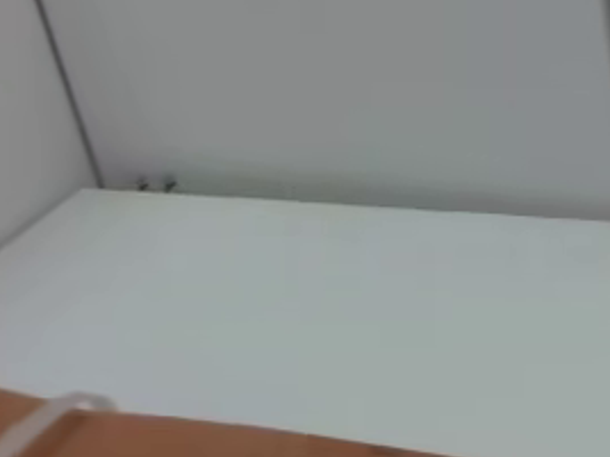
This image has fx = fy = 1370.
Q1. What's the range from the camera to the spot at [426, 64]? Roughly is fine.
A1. 785 millimetres

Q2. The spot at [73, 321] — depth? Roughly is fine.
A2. 815 millimetres

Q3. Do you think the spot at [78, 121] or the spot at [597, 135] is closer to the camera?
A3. the spot at [597, 135]

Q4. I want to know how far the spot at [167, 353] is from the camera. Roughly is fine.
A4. 753 millimetres

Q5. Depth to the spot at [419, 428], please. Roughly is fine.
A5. 637 millimetres

